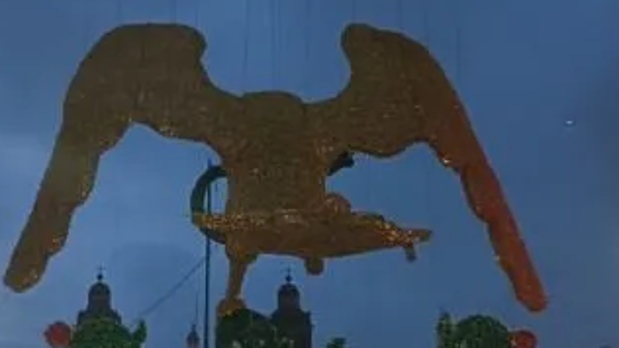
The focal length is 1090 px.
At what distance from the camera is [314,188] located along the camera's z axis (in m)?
17.2

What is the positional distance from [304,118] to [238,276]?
296cm

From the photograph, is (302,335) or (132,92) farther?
(302,335)

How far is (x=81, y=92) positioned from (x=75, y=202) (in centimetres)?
174

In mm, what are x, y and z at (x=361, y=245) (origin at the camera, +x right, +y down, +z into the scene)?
(853, 1191, 18244)

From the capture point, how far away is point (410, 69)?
17673mm

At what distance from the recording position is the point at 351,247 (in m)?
18.2

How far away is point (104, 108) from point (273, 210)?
3125 millimetres

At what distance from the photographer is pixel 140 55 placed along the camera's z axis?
56.7ft

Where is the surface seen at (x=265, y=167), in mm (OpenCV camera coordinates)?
(-700, -106, 17202)

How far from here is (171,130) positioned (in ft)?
56.4

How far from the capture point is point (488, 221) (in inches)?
717

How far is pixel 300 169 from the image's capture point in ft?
56.3

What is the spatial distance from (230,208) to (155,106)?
78.7 inches

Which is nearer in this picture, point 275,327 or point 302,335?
point 275,327

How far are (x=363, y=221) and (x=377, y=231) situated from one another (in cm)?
38

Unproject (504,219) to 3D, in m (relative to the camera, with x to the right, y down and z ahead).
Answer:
(3.17, 0.76, 18.11)

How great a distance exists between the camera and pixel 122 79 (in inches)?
678

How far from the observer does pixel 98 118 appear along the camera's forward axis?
1722 centimetres

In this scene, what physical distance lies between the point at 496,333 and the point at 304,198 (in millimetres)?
4066

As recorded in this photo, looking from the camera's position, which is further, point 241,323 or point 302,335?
point 302,335
